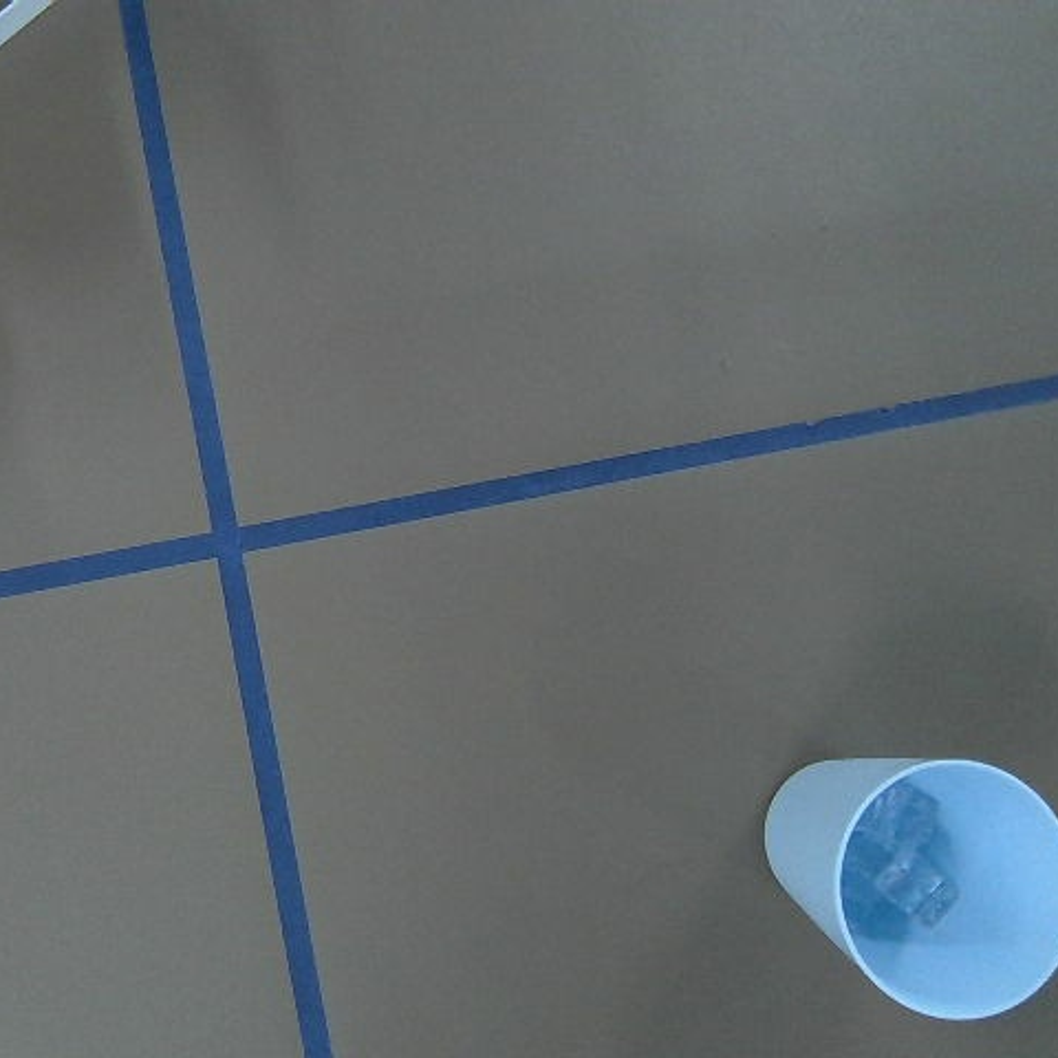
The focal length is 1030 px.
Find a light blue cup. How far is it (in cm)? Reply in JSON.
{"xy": [810, 862], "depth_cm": 34.0}
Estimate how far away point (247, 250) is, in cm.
40.5
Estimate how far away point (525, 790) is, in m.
0.39
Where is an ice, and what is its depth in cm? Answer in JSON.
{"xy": [907, 867], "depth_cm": 37.1}
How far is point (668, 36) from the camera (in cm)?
42.0
